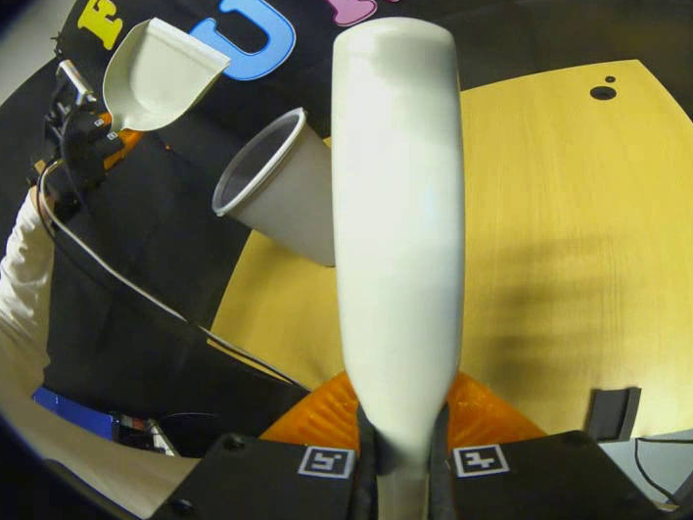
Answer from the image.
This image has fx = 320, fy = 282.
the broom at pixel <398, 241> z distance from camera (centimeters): 7.9
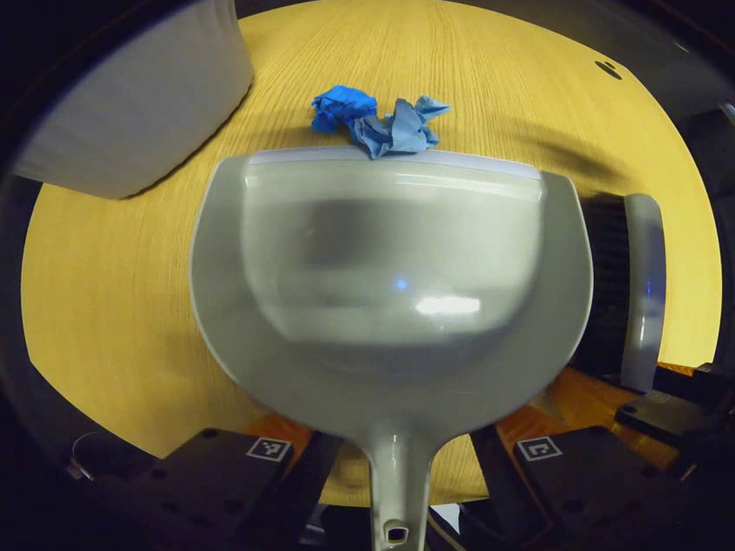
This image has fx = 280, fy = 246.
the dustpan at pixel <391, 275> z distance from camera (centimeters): 14.5
